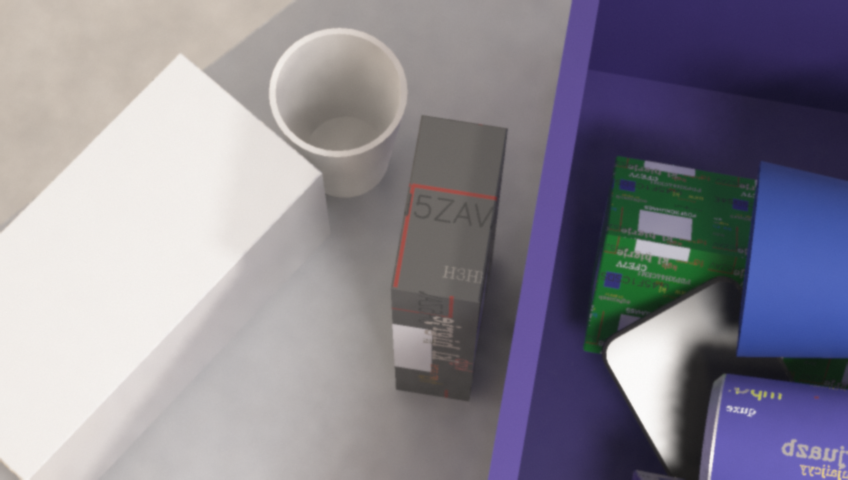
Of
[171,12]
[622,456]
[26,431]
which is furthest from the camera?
[171,12]

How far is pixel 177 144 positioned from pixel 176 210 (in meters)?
0.03

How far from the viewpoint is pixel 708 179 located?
39.44 inches

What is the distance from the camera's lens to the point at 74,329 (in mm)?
944

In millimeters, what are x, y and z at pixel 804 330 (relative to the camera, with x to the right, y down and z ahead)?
(166, 39, 873)

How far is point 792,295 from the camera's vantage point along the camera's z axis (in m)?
0.86

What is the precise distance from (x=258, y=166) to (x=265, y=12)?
0.99 meters

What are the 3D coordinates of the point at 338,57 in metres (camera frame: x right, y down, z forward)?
(-0.043, -0.093, 1.019)

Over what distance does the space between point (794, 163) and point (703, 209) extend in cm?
11.2

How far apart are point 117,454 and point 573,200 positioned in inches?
10.73

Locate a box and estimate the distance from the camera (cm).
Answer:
(445,255), 85.9 cm

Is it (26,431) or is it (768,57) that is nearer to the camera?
(26,431)

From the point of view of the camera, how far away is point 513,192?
1.07m

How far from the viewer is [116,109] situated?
1.91 metres

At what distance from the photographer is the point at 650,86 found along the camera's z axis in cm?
108.3

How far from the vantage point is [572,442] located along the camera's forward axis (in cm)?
102.4

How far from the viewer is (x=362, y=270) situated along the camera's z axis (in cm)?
105.7
